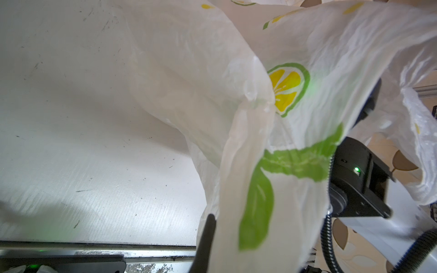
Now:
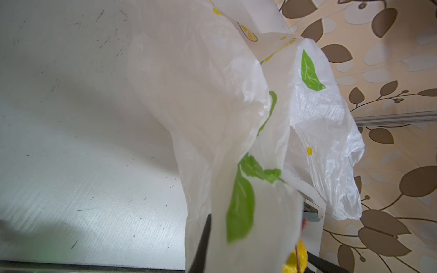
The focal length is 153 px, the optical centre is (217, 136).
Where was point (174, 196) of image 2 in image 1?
[173, 176]
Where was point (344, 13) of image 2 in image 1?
out of view
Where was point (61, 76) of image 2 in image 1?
[44, 52]
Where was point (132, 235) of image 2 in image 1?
[134, 214]
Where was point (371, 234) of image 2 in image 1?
hidden
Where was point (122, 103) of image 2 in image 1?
[113, 81]
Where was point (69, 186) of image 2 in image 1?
[65, 168]
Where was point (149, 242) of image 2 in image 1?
[151, 220]
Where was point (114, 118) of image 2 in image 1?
[106, 97]
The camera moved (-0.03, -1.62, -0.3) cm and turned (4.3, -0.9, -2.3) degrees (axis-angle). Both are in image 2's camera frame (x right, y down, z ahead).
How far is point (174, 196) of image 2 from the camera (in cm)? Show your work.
Same point in image 1: (173, 176)
Lens distortion: small
With the camera's turn undone = (173, 176) rotated by (-4.3, 0.9, 2.3) degrees = (173, 187)
Disparity in y = 187 - 196 = -9 px, too small to triangulate
Estimated depth ≈ 27.6 cm
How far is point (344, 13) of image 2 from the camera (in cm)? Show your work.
Same point in image 1: out of view, so can't triangulate
Estimated depth ≈ 46.3 cm
